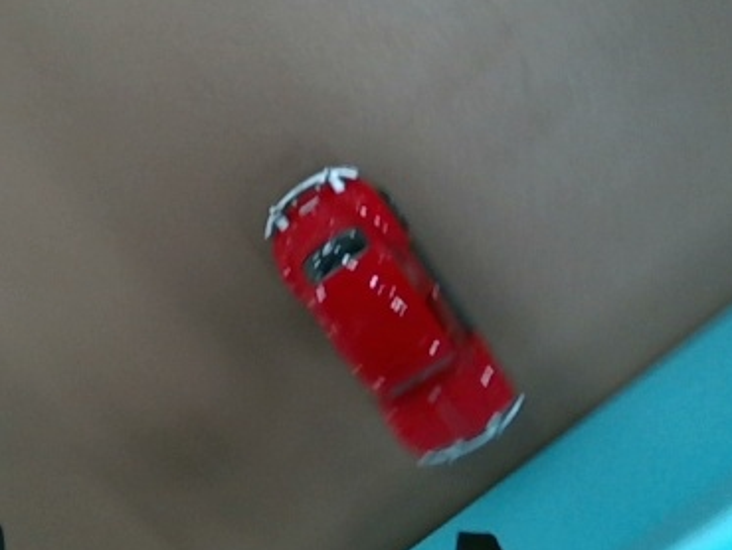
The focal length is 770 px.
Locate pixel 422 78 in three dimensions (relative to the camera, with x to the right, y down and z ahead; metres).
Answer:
(0.019, -0.068, 0.268)

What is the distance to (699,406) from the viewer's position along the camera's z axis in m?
0.243

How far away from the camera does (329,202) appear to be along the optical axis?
265 mm

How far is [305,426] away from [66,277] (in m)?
0.110

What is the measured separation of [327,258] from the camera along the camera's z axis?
0.844 feet

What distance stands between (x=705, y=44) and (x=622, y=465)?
0.141 m

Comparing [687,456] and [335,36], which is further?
[335,36]

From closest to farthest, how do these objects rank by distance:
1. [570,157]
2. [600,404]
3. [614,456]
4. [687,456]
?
1. [687,456]
2. [614,456]
3. [570,157]
4. [600,404]

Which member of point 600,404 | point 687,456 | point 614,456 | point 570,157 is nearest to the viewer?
point 687,456

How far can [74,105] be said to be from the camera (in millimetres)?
272

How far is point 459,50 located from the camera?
266mm

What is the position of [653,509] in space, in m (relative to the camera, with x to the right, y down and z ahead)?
(0.077, 0.063, 0.215)

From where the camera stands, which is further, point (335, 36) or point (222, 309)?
point (222, 309)

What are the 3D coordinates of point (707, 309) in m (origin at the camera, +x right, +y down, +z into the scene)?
(0.121, 0.012, 0.287)

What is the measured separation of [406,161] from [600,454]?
0.119m

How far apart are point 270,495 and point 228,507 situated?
0.018 metres

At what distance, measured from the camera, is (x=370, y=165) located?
276 mm

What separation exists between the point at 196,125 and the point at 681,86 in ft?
0.549

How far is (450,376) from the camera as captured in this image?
0.267 meters

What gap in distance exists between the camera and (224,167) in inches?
10.89

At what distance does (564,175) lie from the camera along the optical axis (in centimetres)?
27.6

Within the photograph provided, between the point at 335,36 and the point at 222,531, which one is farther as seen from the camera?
the point at 222,531

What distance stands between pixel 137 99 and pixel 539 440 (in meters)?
0.197
